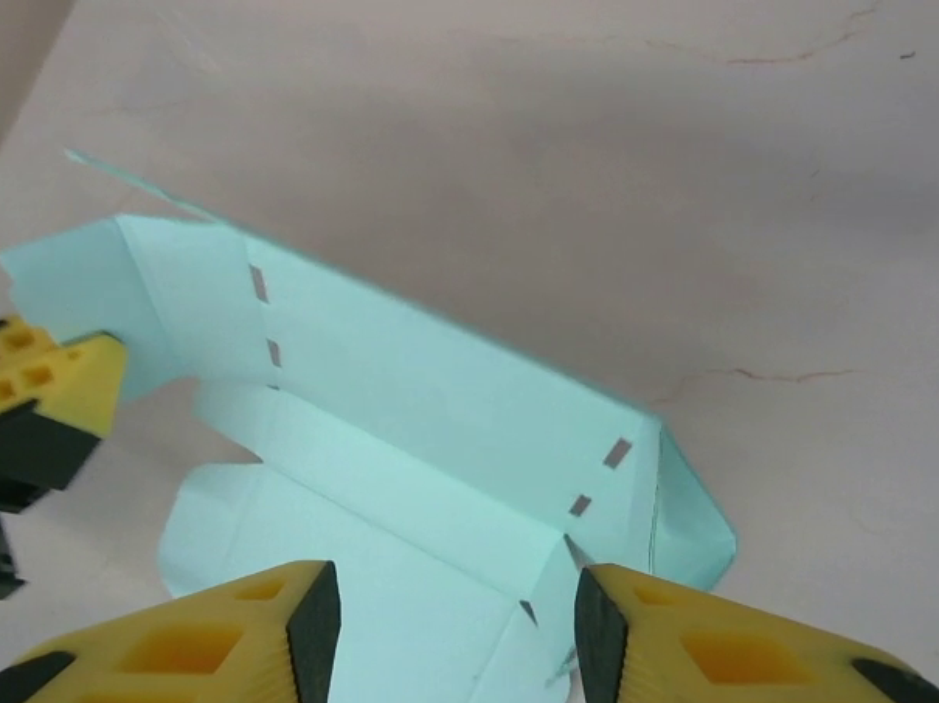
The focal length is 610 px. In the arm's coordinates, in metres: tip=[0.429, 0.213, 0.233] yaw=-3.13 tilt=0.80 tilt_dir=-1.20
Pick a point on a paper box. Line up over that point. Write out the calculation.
Paper box: pixel (422, 421)
Going straight down, the gripper lands at: (609, 559)
Gap right in the picture ≈ -0.068 m
Gap up in the picture ≈ 0.057 m
Picture right, in the arm's axes = (cos(yaw), sin(yaw)) = (cos(-3.13), sin(-3.13)) = (-1.000, -0.012)
Picture up, in the arm's axes = (-sin(yaw), cos(yaw)) = (0.012, -1.000)
Move = gap right × picture right + gap up × picture up = -0.068 × (-1.000, -0.012) + 0.057 × (0.012, -1.000) = (0.069, -0.056) m
Target = tip + move = (0.429, 0.213) + (0.069, -0.056) = (0.498, 0.157) m
Distance to move = √(0.069² + (-0.056)²) = 0.089 m
Lined up before moving (within 0.02 m)? 0.089 ≥ 0.02, so no
